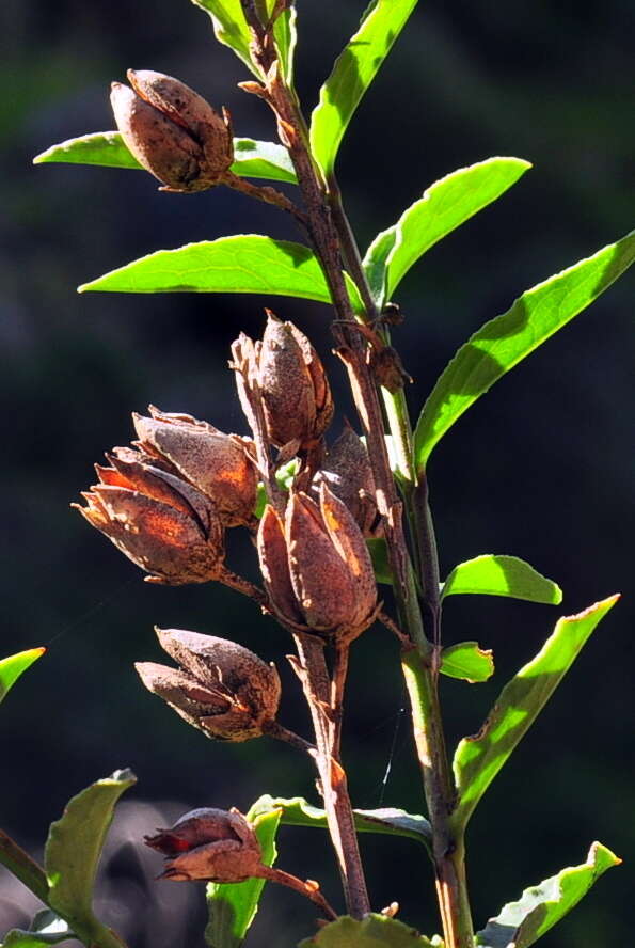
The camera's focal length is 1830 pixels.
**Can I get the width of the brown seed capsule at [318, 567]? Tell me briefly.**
That'd be about 0.4 inches.

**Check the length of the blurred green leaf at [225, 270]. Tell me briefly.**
Looks like 1.1 inches.

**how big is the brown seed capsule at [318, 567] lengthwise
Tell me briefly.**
Roughly 0.5 inches.

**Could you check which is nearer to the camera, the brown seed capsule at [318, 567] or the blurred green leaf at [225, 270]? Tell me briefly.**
The closer one is the brown seed capsule.

